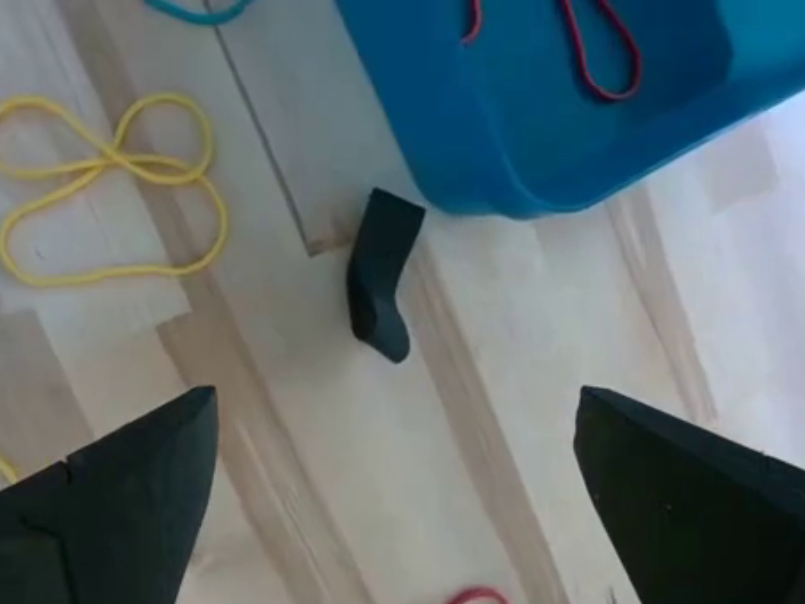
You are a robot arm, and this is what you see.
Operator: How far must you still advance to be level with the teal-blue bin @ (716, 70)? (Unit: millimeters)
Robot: 181 mm.
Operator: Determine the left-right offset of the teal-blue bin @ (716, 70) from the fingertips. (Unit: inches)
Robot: 5.9 in to the right.
